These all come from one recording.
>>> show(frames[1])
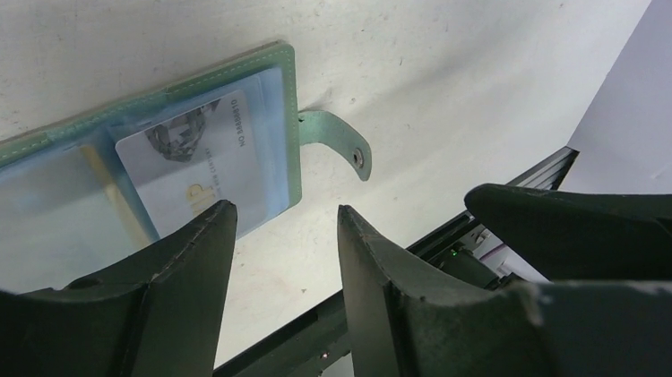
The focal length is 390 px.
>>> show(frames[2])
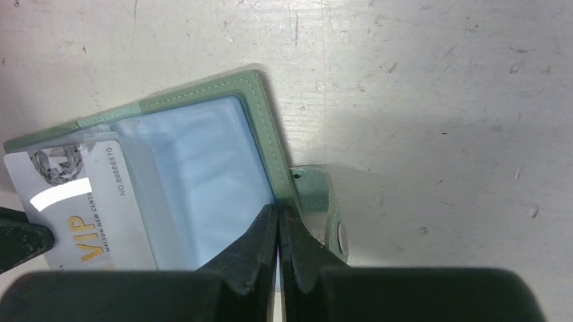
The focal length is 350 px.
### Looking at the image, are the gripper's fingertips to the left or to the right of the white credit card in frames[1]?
Right

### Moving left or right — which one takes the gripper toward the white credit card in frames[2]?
Left

